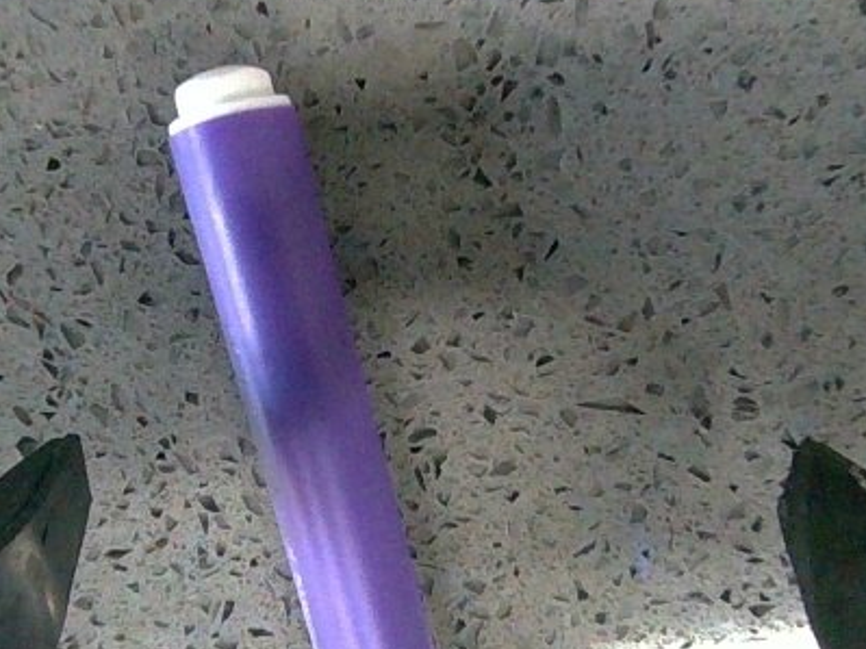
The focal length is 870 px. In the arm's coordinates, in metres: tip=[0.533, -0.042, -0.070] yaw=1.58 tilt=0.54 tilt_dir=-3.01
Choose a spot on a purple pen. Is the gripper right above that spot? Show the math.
Purple pen: pixel (237, 133)
Spot straight below the gripper: (417, 455)
Error right in the picture ≈ -0.022 m
Error up in the picture ≈ 0.039 m
Picture right, in the arm's axes = (cos(yaw), sin(yaw)) = (cos(1.58), sin(1.58)) = (-0.009, 1.000)
Picture up, in the arm's axes = (-sin(yaw), cos(yaw)) = (-1.000, -0.009)
Move = error right × picture right + error up × picture up = -0.022 × (-0.009, 1.000) + 0.039 × (-1.000, -0.009) = (-0.039, -0.022) m
New position = tip + move = (0.533, -0.042) + (-0.039, -0.022) = (0.494, -0.064) m
Distance to move = √((-0.039)² + (-0.022)²) = 0.045 m
Lined up (within 0.02 m)? 0.045 ≥ 0.02, so no
